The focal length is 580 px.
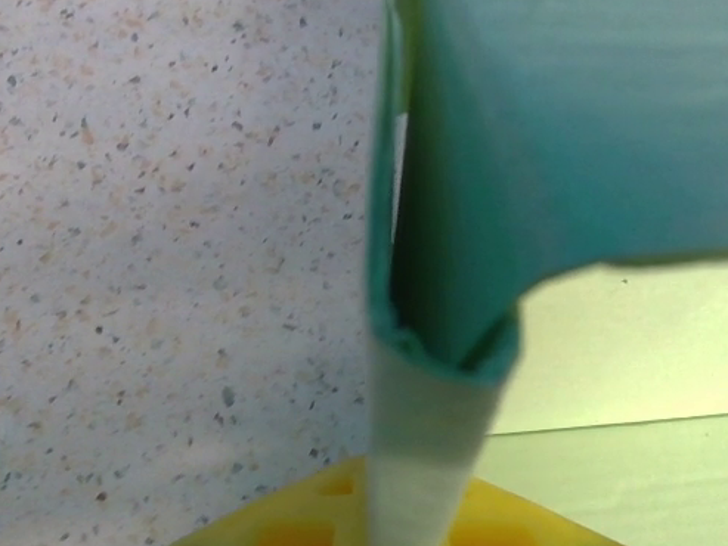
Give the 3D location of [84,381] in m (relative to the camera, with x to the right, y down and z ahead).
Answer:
(-0.078, 0.030, 0.163)

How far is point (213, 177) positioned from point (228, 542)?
0.449ft

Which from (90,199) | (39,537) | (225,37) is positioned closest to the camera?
(39,537)

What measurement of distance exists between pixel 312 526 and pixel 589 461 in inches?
2.60

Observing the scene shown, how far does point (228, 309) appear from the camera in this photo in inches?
6.84

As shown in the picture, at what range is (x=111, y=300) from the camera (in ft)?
0.558

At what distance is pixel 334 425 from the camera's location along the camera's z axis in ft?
0.553

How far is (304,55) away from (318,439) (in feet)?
0.420

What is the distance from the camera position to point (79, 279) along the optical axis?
0.170 m

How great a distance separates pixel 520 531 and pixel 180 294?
13.1 centimetres

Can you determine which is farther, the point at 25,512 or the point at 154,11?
the point at 154,11

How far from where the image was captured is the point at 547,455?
4.39 inches

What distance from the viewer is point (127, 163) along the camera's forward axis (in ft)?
0.597

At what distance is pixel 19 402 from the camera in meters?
0.160

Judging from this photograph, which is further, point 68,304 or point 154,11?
point 154,11

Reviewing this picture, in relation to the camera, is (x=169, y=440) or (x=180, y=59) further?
(x=180, y=59)

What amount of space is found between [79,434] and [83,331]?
0.029 m

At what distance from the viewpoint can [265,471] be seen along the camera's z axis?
0.533 ft

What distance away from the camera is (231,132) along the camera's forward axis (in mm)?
189

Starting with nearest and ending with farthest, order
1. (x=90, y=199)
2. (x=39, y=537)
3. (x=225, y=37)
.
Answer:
(x=39, y=537) → (x=90, y=199) → (x=225, y=37)

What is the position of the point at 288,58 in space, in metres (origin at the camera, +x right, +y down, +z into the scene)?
(-0.026, -0.074, 0.199)

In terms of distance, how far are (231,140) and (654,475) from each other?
152 millimetres

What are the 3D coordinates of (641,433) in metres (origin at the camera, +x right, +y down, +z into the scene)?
(0.056, 0.032, 0.112)
